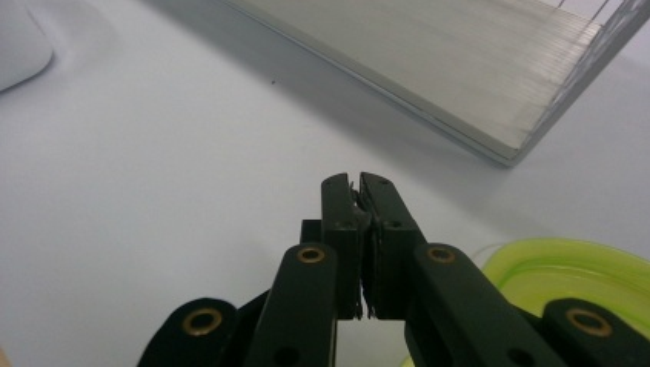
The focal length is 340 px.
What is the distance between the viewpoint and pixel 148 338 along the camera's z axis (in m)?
0.155

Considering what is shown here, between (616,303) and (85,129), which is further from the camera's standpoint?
(85,129)

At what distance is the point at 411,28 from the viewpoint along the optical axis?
0.243 meters

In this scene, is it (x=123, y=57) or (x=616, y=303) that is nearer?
(x=616, y=303)

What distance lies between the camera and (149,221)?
7.26 inches

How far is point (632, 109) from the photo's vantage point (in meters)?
0.221

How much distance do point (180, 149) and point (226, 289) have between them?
0.312 ft

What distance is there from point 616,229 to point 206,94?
261 millimetres

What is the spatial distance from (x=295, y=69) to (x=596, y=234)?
211mm

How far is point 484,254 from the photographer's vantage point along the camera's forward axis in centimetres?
17.3

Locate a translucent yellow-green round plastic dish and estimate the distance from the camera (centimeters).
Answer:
(563,275), 15.0 centimeters

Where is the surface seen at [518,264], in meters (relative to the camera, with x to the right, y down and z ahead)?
(0.089, 0.038, 0.153)

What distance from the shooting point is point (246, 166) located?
0.202m

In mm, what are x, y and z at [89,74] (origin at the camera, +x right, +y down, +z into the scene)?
(-173, -81, 244)

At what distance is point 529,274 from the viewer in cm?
15.3

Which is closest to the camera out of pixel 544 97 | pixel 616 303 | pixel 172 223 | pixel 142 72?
pixel 616 303

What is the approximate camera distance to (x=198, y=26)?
271 millimetres

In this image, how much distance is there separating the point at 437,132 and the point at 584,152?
0.089m
